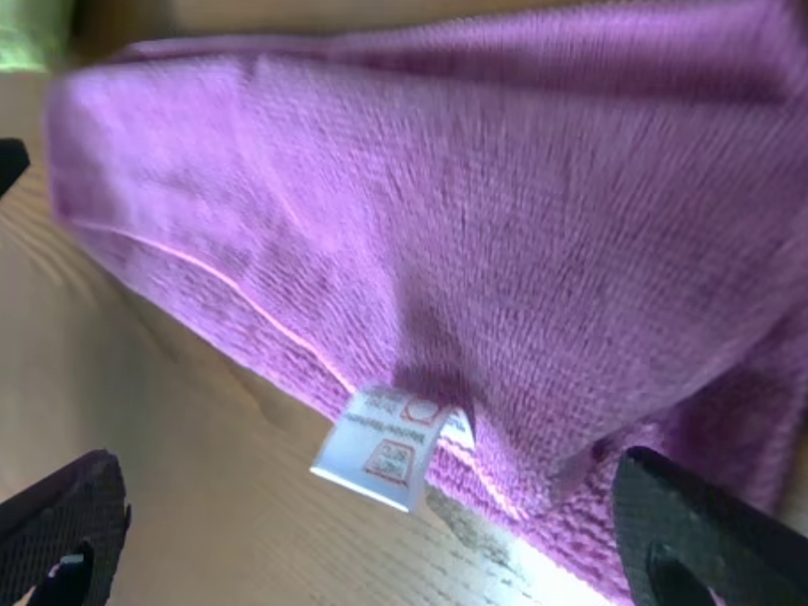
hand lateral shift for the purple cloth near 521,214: Right 32 millimeters
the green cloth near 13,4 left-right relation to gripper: Left
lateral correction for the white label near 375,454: Right 3 millimeters
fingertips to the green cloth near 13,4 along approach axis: 310 millimeters
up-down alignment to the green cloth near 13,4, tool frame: Up 81 millimeters
